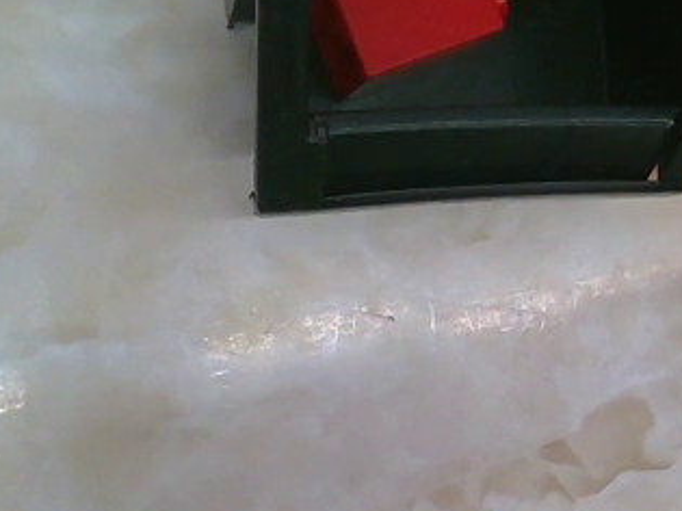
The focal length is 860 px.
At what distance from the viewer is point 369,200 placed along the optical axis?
0.208 m

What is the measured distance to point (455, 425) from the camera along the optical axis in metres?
0.243

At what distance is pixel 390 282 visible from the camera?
0.790 ft

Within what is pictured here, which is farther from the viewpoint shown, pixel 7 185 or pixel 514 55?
pixel 514 55

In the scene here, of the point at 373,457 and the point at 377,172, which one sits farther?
the point at 373,457

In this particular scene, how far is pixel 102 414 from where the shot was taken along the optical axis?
0.738 feet

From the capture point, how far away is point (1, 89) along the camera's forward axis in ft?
0.734

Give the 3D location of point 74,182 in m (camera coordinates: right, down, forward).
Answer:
(-0.066, -0.018, 0.226)

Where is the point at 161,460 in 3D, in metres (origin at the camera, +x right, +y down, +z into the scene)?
(-0.047, 0.054, 0.227)

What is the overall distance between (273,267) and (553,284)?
83mm

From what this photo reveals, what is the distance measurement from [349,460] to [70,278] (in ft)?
0.287

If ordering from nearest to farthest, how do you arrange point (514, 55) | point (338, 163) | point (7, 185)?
point (338, 163), point (7, 185), point (514, 55)

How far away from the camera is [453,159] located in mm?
205

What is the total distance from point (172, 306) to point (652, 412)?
0.486 ft

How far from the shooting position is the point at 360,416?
0.238 m

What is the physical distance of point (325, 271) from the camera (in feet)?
0.779

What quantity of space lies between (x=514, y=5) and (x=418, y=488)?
0.142 metres

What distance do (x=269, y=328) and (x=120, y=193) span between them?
0.168ft

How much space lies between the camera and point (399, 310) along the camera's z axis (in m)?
0.241

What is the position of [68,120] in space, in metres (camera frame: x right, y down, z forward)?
(-0.067, -0.033, 0.226)

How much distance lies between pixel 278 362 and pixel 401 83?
84mm

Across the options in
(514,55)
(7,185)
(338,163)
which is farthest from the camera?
(514,55)

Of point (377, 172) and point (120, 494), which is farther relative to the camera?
point (120, 494)
